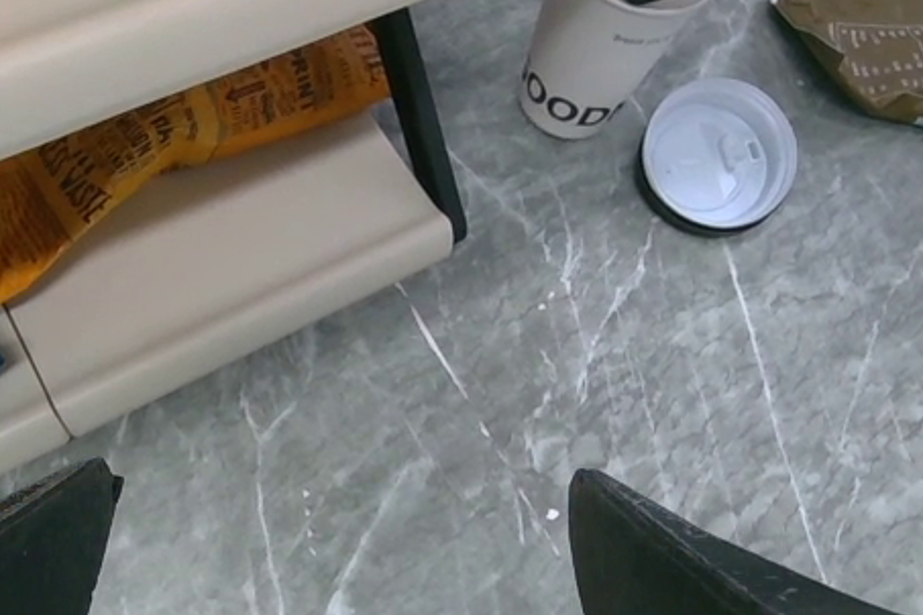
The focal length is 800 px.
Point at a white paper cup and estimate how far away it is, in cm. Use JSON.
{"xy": [600, 43], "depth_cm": 41.7}
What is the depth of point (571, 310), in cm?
46.2
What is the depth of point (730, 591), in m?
0.089
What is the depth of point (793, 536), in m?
0.424
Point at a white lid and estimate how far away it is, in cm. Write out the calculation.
Position in the image: (722, 141)
Edge pixels: (642, 155), (795, 155)
Size in the image = 795 - 642 = 153 px
Actual size ≈ 9.3 cm
Depth = focal length × actual size / size in the image = 800 × 9.3 / 153 = 48.6 cm
